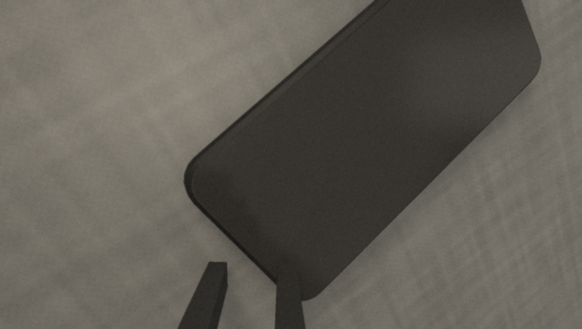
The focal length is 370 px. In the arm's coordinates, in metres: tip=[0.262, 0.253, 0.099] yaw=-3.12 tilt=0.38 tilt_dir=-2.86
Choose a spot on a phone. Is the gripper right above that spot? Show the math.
Phone: at (361, 131)
Where the gripper would land: (247, 267)
Error right in the image ≈ 0.038 m
Error up in the image ≈ 0.049 m
Image right, in the arm's axes = (cos(yaw), sin(yaw)) = (cos(-3.12), sin(-3.12)) = (-1.000, -0.022)
Image up, in the arm's axes = (-sin(yaw), cos(yaw)) = (0.022, -1.000)
Move = error right · image right + error up · image up = 0.038 · (-1.000, -0.022) + 0.049 · (0.022, -1.000) = (-0.037, -0.050) m
Goal = tip + move = (0.262, 0.253) + (-0.037, -0.050) = (0.225, 0.203) m
Length of the move = √((-0.037)² + (-0.050)²) = 0.062 m
Lined up (within 0.02 m)? 0.062 ≥ 0.02, so no
